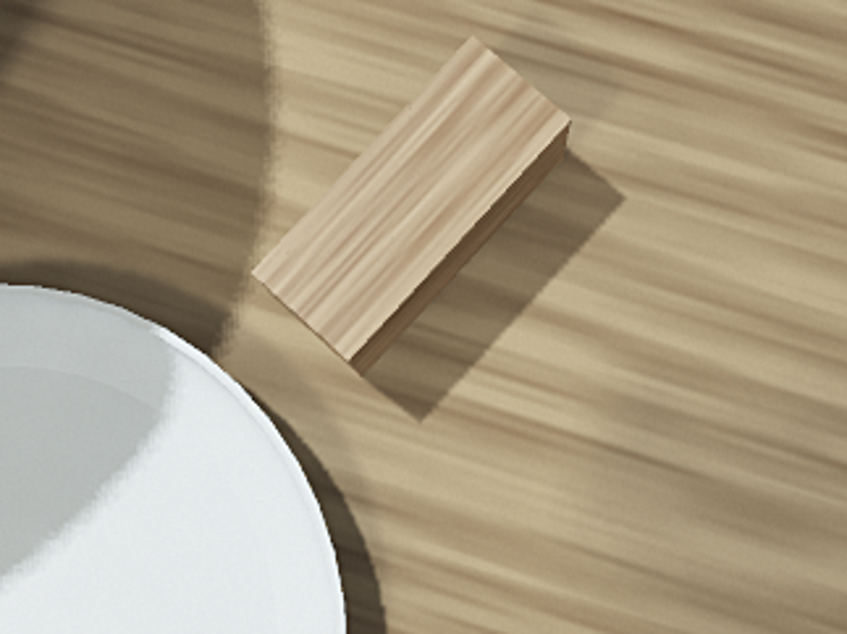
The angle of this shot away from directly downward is 12°.
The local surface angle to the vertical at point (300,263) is 90°.
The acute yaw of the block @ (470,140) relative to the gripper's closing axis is 49°.
